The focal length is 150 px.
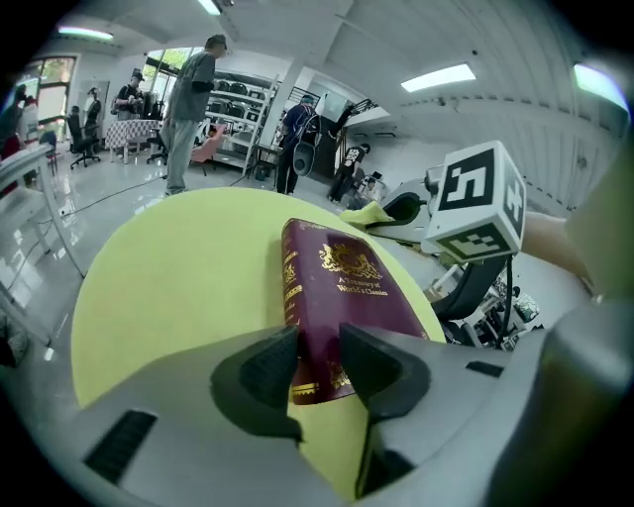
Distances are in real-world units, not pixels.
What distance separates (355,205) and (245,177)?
99.38 inches

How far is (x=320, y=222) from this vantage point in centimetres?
37.9

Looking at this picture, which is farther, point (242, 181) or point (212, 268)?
point (242, 181)

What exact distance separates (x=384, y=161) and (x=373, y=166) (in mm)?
529

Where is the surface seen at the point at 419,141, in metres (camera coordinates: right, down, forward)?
(2.857, -3.118, 3.090)

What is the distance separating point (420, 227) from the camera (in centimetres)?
15.3

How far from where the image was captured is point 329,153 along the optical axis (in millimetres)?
5511

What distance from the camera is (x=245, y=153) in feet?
9.061

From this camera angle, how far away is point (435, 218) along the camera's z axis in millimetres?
108

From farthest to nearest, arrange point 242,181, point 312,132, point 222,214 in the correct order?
point 242,181
point 312,132
point 222,214

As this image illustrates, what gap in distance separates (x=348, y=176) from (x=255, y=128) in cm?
211.9

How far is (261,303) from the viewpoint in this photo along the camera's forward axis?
0.484 ft

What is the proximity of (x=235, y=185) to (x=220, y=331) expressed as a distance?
251.7cm

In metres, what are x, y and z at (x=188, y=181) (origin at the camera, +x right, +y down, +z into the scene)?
(-1.772, -0.984, 1.571)

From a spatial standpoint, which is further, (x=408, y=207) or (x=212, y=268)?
(x=408, y=207)

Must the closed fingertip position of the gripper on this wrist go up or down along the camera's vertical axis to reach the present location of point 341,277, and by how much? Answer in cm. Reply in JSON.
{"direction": "up", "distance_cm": 2.5}

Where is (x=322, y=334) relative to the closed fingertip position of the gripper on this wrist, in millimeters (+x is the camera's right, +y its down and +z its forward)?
(-4, 13, 3)

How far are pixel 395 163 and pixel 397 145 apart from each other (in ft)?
2.438

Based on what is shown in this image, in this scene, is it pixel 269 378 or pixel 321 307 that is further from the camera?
pixel 321 307

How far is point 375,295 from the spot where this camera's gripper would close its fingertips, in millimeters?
83

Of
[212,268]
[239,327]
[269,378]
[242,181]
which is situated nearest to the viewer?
[269,378]

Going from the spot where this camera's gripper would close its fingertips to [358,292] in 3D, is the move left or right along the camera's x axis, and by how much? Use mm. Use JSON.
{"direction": "right", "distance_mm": 37}

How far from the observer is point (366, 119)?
3.725 meters

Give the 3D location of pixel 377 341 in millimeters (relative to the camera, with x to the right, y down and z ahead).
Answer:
(34, 49, 72)

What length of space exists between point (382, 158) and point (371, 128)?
133.0 centimetres

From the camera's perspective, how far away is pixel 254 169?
2619 mm

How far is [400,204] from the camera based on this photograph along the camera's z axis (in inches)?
7.61
